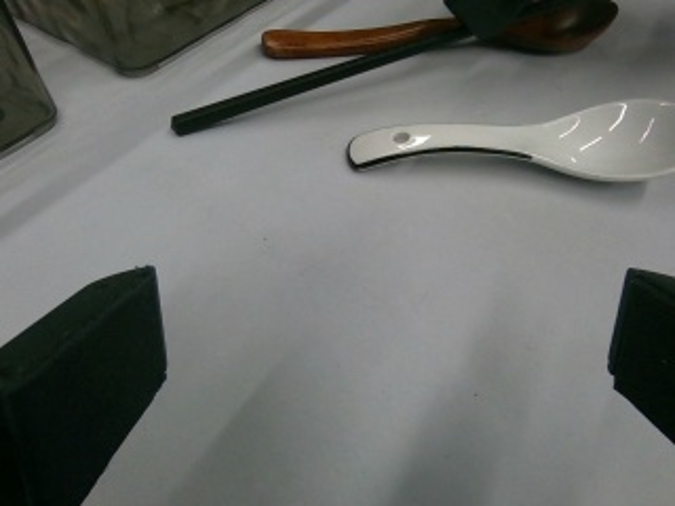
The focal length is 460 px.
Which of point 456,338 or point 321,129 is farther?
point 321,129

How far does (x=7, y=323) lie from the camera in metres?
0.129

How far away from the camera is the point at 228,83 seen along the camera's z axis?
0.201 metres

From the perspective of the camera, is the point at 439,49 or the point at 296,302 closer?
the point at 296,302

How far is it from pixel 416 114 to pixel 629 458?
14.6cm

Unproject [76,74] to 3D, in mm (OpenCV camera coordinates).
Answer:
(-112, -76, 197)

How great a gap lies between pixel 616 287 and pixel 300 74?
0.156 m

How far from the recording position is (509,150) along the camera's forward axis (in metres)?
0.170

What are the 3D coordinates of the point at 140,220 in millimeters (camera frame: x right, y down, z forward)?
(-66, -11, 154)

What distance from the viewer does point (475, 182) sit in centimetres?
17.7

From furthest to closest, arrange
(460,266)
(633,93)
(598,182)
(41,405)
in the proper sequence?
(633,93) → (598,182) → (460,266) → (41,405)

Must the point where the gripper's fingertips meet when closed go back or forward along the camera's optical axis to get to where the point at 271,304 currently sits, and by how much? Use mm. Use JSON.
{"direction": "forward", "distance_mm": 26}

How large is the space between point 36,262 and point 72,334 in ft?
0.325

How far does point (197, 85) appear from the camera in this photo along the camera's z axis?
0.198 metres

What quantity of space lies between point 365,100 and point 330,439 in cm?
14.4

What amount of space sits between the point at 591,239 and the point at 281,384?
122 mm

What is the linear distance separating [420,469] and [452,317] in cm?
4.6

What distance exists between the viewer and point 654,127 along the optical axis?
0.581ft

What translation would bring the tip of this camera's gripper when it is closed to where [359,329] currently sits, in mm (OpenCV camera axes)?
(-5, 16, 24)

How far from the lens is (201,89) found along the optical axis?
19.7cm

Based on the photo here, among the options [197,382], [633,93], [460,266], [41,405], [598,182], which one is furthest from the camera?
[633,93]

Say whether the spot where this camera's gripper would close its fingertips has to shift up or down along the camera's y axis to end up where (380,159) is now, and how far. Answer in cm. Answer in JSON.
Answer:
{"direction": "up", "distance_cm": 4.2}

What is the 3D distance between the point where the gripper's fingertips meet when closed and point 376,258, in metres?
0.040

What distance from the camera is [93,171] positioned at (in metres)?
0.165

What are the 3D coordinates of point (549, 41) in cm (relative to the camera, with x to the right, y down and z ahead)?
(10.5, -10.5, 22.3)

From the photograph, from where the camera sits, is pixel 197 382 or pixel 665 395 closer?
pixel 665 395

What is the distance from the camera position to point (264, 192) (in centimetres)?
16.6
